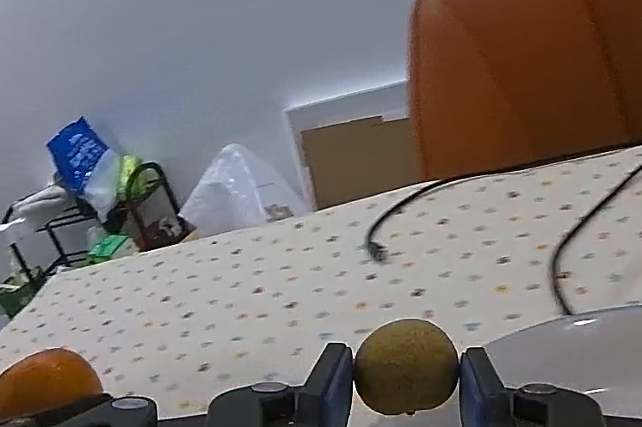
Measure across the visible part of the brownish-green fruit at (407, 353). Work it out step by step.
Actual size ≈ 2.1 cm
Opposite edges: (407, 319), (407, 414)
Size in pixels = 414 − 319 = 95 px
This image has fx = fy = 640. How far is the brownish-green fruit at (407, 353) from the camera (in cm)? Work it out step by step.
Distance = focal length × actual size ÷ size in pixels = 640 × 2.1 ÷ 95 = 14.1 cm
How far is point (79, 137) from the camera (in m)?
1.818
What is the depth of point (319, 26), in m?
1.688
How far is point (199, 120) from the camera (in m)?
1.859
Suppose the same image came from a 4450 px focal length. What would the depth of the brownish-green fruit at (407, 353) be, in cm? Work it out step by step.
Distance = focal length × actual size ÷ size in pixels = 4450 × 2.1 ÷ 95 = 98.4 cm
